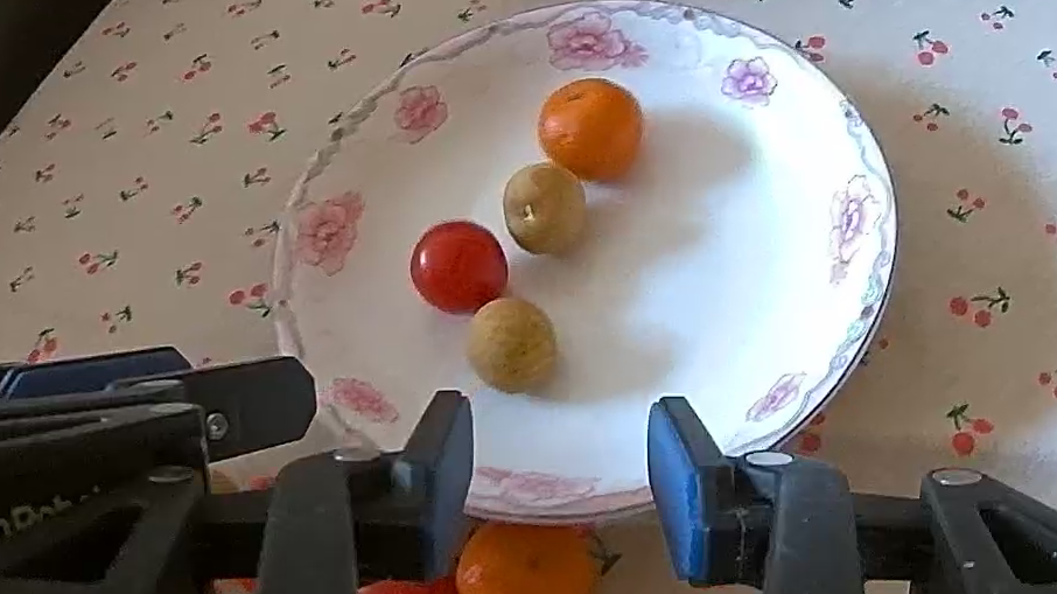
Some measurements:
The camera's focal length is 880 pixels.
**Question:** would the orange fruit at pixel (x=590, y=126) be more than 6 centimetres across
(yes/no)
**Answer:** No.

**Question:** would the red tomato at pixel (x=461, y=268) be more than 5 centimetres across
(yes/no)
**Answer:** No.

**Question:** would the brown fruit at pixel (x=545, y=205) be more than 4 centimetres across
(yes/no)
**Answer:** No.

**Question:** From the white flowered plate at pixel (x=726, y=279), how far is the orange fruit at pixel (x=590, y=126) in centimetres? Roughly is fine. Don't use digits.
**Answer:** Six centimetres.

